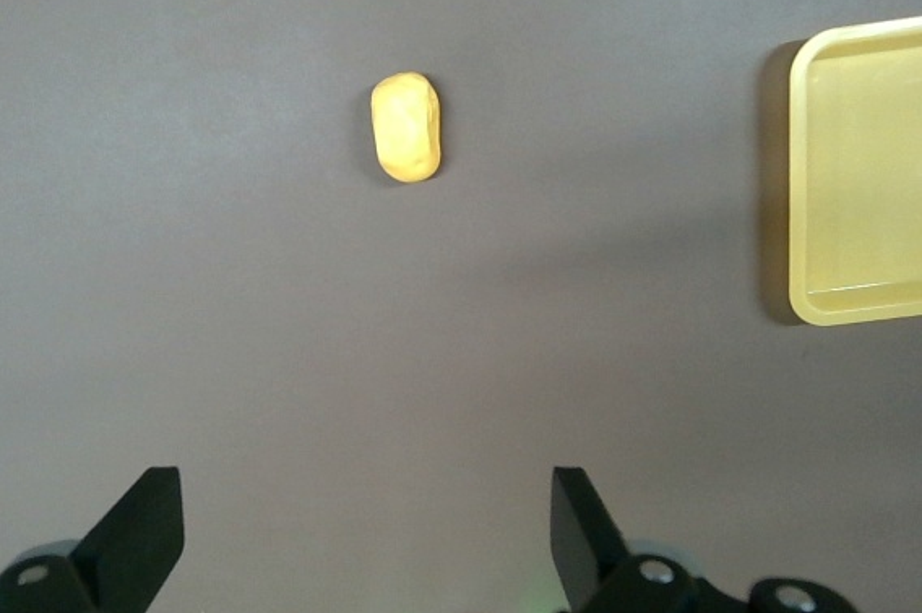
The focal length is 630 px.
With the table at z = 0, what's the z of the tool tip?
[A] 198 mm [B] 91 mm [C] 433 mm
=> [C]
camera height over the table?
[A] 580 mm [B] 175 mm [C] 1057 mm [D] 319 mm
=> [A]
